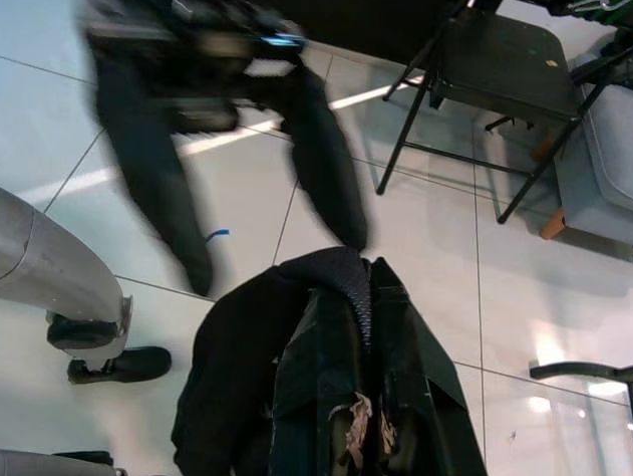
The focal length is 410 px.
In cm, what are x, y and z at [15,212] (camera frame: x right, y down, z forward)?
(-26.0, -2.2, 34.8)

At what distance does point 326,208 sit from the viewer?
158 millimetres

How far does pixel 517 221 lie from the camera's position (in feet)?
3.903

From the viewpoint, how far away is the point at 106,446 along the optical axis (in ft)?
2.412

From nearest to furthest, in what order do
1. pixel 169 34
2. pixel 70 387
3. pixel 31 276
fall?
pixel 169 34 → pixel 31 276 → pixel 70 387

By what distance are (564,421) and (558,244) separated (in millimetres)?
487

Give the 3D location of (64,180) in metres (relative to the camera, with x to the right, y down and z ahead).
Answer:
(-0.630, -0.145, 1.007)

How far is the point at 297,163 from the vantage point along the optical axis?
17.5 centimetres

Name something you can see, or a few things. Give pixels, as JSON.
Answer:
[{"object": "garment", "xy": [337, 388]}]

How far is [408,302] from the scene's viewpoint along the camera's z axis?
8.2cm

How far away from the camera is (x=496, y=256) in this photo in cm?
110.9

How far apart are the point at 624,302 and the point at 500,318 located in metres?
0.387

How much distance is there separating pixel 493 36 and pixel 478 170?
1.476ft

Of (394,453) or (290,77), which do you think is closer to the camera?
(394,453)

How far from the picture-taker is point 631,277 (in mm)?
1137

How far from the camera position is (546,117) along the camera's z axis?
85.6cm

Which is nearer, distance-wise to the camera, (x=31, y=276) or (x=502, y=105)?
(x=31, y=276)

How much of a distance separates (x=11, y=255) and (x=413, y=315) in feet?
1.241
